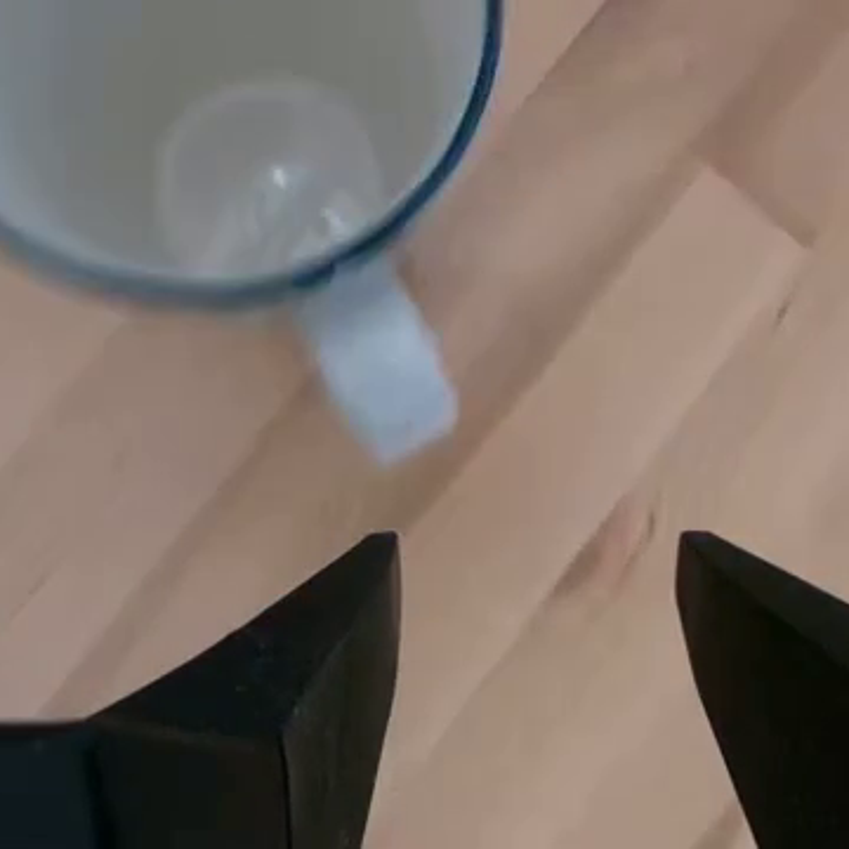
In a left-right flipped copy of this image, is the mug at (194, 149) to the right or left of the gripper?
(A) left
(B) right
B
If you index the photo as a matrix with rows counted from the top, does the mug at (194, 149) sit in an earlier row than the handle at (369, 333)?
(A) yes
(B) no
A
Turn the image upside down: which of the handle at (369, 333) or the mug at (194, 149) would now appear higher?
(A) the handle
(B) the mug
A
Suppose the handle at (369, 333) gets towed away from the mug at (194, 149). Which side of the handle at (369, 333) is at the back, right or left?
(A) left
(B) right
A
